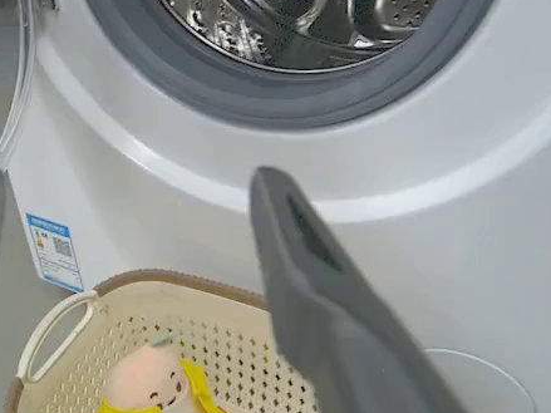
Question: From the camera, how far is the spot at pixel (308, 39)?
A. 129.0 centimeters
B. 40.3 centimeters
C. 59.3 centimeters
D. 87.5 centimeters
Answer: D

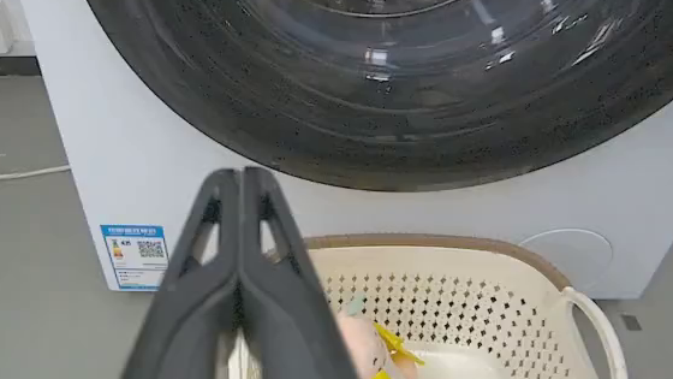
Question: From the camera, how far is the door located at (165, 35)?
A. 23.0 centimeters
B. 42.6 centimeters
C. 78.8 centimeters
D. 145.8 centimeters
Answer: B

